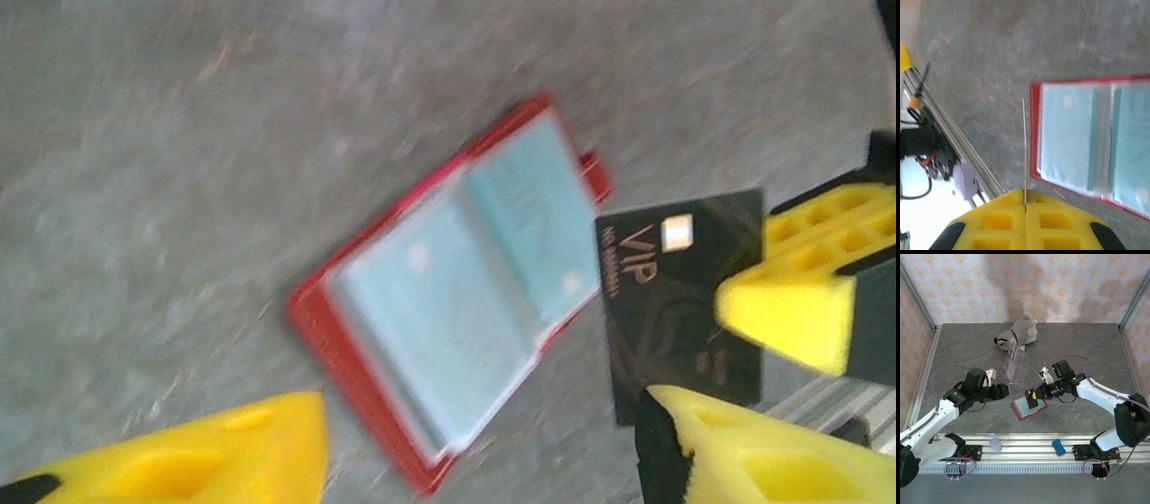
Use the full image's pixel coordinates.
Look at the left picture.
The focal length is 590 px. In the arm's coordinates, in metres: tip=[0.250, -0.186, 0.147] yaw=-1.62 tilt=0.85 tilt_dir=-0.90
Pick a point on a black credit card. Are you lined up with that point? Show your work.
Black credit card: pixel (678, 296)
Where the gripper would land, going straight down: (224, 329)
Error right in the image ≈ 0.112 m
Error up in the image ≈ 0.010 m
Image right, in the arm's axes = (cos(yaw), sin(yaw)) = (cos(-1.62), sin(-1.62)) = (-0.049, -0.999)
Image up, in the arm's axes = (-sin(yaw), cos(yaw)) = (0.999, -0.049)
Move = error right × image right + error up × image up = 0.112 × (-0.049, -0.999) + 0.010 × (0.999, -0.049) = (0.005, -0.112) m
Goal = tip + move = (0.250, -0.186) + (0.005, -0.112) = (0.255, -0.298) m
Distance to move = √(0.005² + (-0.112)²) = 0.112 m
Lined up (within 0.02 m)? 0.112 ≥ 0.02, so no
